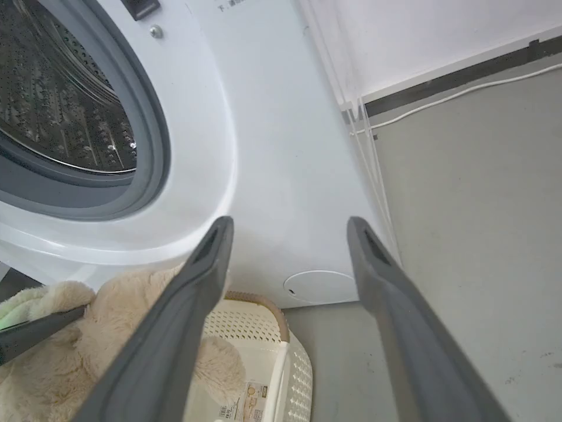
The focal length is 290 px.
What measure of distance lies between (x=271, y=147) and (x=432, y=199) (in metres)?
0.427

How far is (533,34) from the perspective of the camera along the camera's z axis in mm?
585

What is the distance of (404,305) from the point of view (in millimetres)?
72

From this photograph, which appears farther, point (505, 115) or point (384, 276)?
point (505, 115)

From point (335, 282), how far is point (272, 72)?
300 millimetres

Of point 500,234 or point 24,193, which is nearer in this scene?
point 24,193

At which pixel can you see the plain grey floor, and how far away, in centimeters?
(523, 205), 45.7 centimeters

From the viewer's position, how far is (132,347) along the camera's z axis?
6.2cm

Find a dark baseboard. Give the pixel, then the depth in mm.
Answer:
(465, 75), 668 mm

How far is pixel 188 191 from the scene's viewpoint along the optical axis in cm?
31.9

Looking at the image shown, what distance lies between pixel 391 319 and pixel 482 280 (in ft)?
1.468

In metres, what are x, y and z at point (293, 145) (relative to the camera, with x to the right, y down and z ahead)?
(0.010, -0.054, 0.234)

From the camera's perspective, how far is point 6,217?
0.398 m

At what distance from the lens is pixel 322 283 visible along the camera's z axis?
41.2 centimetres

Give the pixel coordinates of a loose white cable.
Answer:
(529,75)

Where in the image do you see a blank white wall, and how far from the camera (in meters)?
(436, 34), 0.617 meters

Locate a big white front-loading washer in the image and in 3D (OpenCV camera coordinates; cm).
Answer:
(272,146), at (-0.7, -5.3, 23.7)

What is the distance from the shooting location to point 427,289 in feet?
1.467

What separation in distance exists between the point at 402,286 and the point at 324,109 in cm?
16.1

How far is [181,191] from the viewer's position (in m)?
0.320

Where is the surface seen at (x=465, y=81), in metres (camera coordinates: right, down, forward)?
(0.447, -0.314, 0.679)
